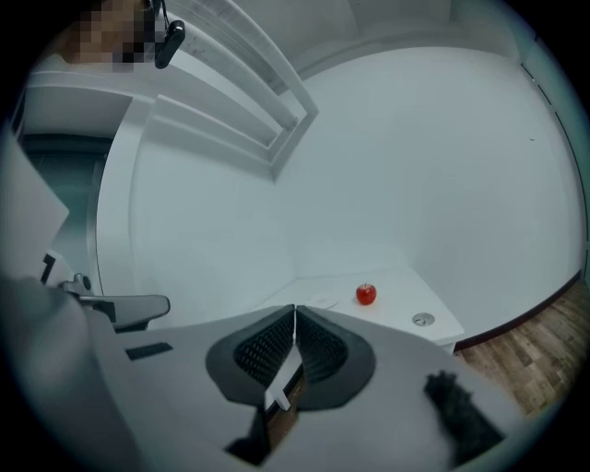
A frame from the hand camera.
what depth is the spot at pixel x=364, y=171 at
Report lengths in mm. 785
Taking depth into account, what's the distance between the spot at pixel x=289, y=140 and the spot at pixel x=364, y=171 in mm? 678
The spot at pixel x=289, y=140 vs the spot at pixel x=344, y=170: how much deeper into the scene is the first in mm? 191
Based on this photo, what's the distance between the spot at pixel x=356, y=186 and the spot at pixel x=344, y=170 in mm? 141
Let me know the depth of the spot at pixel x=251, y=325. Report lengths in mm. 71
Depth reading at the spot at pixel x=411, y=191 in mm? 659
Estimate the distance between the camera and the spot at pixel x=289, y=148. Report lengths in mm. 1041
